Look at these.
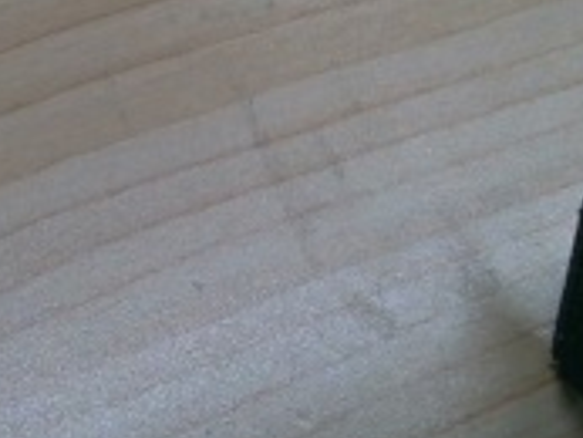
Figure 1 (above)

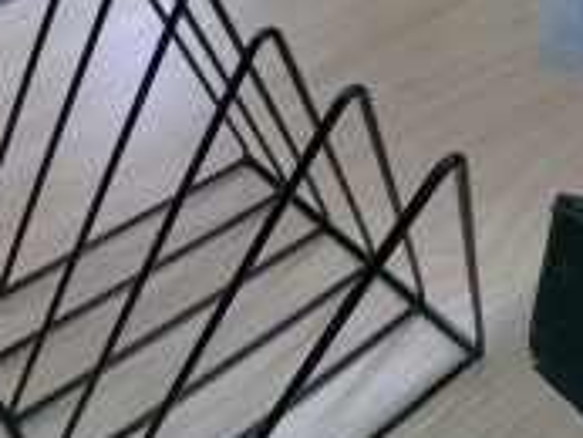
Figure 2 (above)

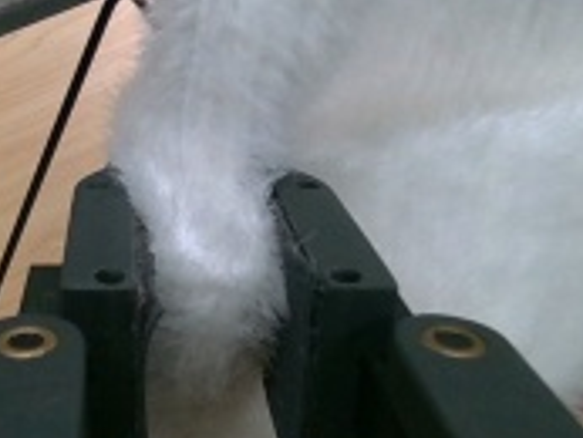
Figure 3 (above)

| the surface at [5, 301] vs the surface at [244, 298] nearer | surface at [244, 298] |
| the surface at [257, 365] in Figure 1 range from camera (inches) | 4.0 |
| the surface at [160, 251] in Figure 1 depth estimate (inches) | 4.1 |
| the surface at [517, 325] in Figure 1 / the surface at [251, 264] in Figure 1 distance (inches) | 1.5 |
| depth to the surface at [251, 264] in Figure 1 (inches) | 4.2 |
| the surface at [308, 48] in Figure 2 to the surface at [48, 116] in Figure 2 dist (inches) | 7.1 |
